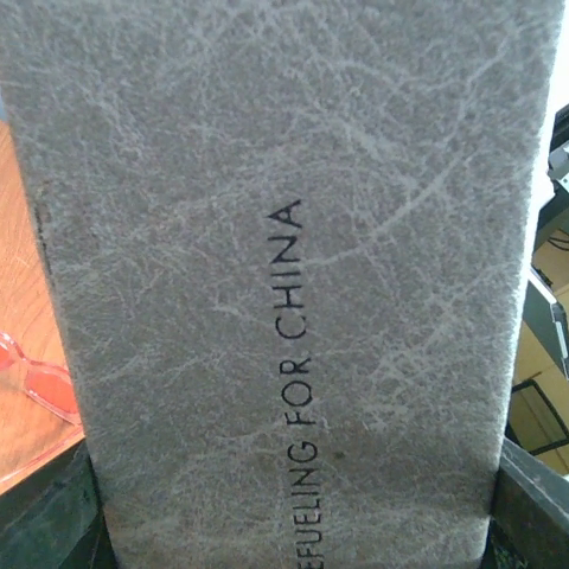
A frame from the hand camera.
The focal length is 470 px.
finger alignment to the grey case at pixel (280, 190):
0.002 metres to the left, then 0.058 metres up.
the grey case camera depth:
0.059 metres.
